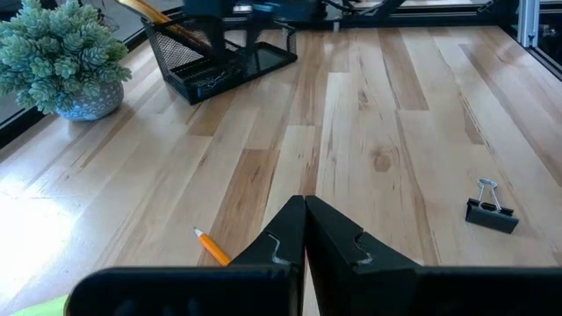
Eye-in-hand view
<question>what depth is the dark binder clip at pixel (x=492, y=211) at</question>
<answer>Estimated at 230 millimetres.</answer>
<question>Please report the distance between the lens and the black organizer at pixel (x=223, y=57).</question>
<answer>458 millimetres.</answer>
<question>Tell me whether the potted plant at pixel (x=61, y=61) is closer to the camera than the orange pencil at pixel (x=211, y=247). Return a boolean.</question>
<answer>false</answer>
<question>does the point at (x=236, y=63) exceed 300 millimetres in distance from the camera
Return a boolean.</question>
<answer>true</answer>
<question>dist the potted plant at pixel (x=61, y=61) to the dark binder clip at pixel (x=492, y=211)?</question>
<answer>About 452 millimetres apart.</answer>
<question>So how far is the point at (x=151, y=19) from the point at (x=409, y=209)?</question>
<answer>Close to 387 millimetres.</answer>
<question>Can you tell me whether the point at (x=421, y=90) or the point at (x=505, y=20) is closer to the camera?</question>
<answer>Pretty sure it's the point at (x=421, y=90).</answer>
